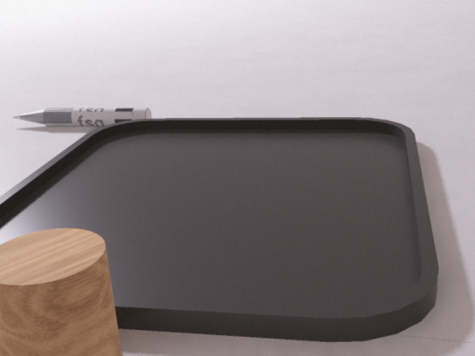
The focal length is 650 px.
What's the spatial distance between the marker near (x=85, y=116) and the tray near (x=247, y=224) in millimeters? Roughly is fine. 290
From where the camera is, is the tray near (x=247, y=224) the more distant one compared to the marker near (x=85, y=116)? no
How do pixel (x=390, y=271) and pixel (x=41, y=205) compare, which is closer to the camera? pixel (x=390, y=271)
